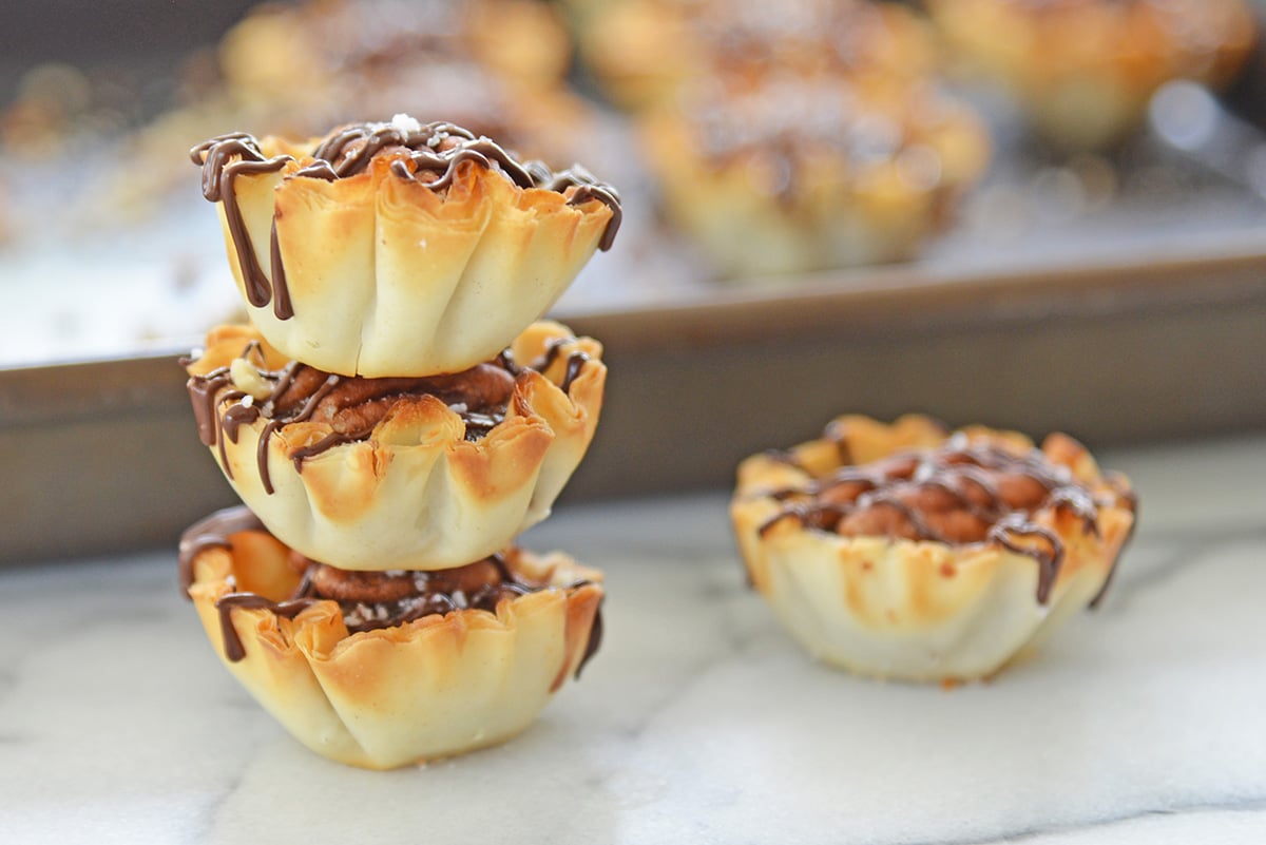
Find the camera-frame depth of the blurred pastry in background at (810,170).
about 38.7 centimetres

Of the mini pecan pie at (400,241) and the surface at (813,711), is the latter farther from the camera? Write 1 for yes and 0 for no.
1

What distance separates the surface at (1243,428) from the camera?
about 35.6 centimetres

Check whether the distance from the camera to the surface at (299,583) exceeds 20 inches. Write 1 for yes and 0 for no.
0

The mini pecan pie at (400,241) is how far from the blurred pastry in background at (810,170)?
about 17.0 centimetres

